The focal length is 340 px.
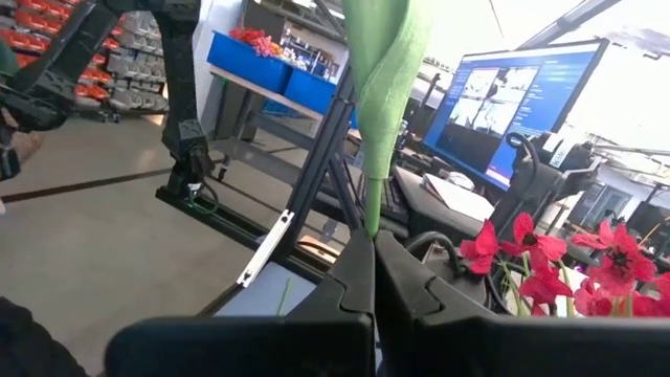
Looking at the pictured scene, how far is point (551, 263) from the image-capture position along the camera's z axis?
190 millimetres

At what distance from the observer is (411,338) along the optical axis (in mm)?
63

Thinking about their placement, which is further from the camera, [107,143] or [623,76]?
[623,76]

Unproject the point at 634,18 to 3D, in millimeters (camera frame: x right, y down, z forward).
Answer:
(2620, -1531, 2977)

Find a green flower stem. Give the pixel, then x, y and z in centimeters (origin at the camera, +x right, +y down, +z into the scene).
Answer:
(380,94), at (1.1, -2.7, 9.4)

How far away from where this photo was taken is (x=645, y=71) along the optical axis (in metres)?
3.34

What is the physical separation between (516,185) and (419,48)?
36.0 centimetres

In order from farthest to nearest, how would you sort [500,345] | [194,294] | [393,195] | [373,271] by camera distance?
[194,294] → [393,195] → [373,271] → [500,345]

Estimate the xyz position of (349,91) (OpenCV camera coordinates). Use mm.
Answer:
(15, -164, 560)

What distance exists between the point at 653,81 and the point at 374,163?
462.3 cm

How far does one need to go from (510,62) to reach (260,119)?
249.6cm

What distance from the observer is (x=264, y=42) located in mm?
2156

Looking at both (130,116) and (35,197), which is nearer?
(35,197)

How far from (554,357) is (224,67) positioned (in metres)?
2.46

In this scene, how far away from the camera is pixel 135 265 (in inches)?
69.22

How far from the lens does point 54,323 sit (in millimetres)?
1294

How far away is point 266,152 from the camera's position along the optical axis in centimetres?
305.9

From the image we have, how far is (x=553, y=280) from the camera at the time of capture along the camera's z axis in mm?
179
